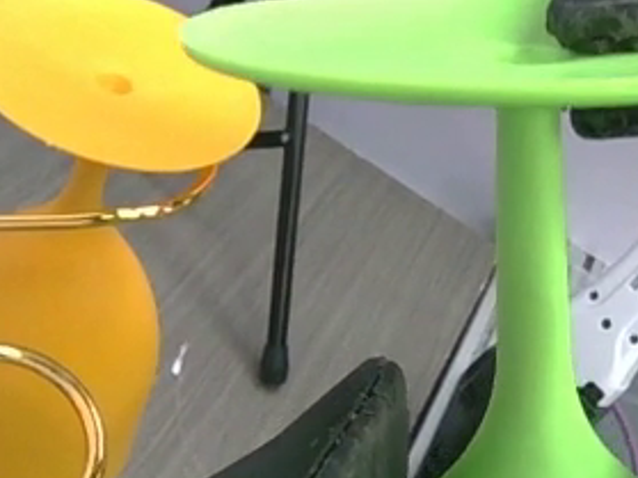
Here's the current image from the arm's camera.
**closer one? the spot at pixel (222,110) / the spot at pixel (216,348)
Answer in a sentence.**
The spot at pixel (222,110) is the nearer one.

**What's the depth to the spot at pixel (117,417) in cm? Tell me briefly.**
Around 34 cm.

**Compute the depth of the spot at pixel (195,300) in camera coordinates. Measure in cm. Answer in a sentence.**
It's about 70 cm away.

**From the camera, how far is the spot at pixel (481,138) in cm? Answer in a sentence.**
I'd estimate 88 cm.

**Taking depth into account, what's the distance between the spot at pixel (426,385) and the spot at pixel (195,300) in cm? Answer in a sentence.**
It's about 17 cm.

